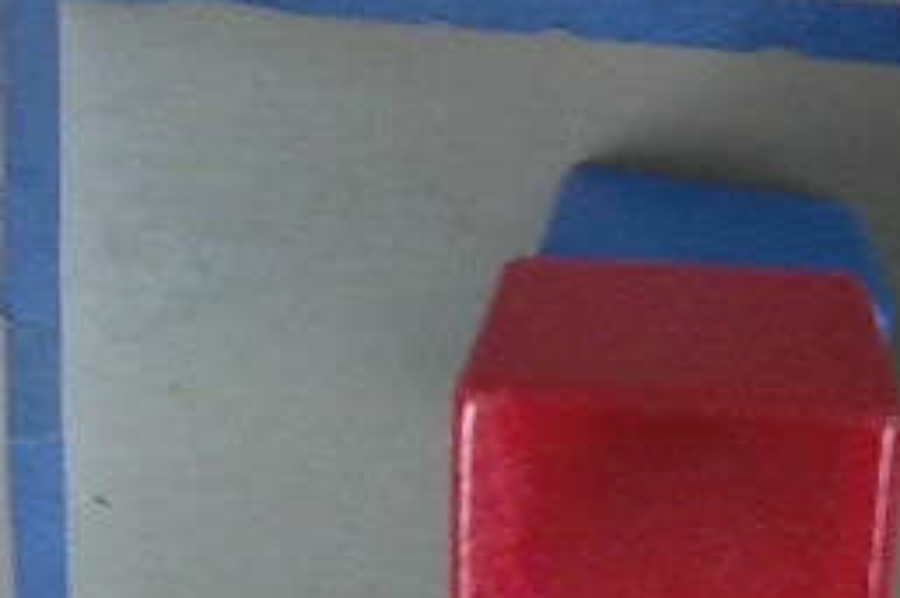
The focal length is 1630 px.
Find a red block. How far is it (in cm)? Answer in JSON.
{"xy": [674, 533], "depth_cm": 17.7}
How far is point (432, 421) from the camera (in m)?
0.284
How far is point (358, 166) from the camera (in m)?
0.271
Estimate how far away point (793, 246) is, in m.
0.251
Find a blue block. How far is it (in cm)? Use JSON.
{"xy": [719, 222], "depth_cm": 25.4}
